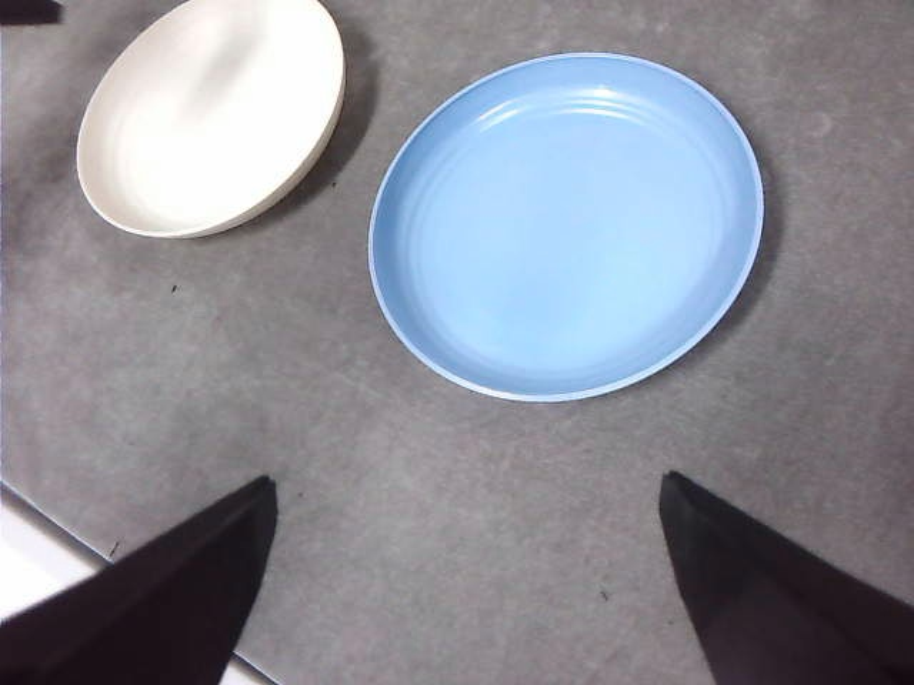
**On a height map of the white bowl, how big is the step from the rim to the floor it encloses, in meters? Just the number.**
0.022

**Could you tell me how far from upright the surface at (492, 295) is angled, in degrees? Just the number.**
88

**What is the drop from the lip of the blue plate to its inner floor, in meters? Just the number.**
0.021

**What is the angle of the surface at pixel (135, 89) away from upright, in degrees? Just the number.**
61

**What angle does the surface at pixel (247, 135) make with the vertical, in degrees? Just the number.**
90

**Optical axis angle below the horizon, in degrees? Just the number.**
64

